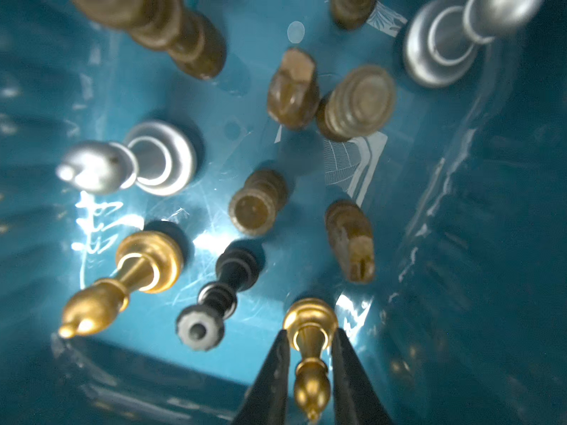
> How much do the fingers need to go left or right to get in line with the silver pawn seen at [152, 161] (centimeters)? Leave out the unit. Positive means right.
-5.4
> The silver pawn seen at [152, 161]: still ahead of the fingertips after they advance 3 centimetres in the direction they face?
No
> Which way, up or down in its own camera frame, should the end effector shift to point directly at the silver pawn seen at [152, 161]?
up
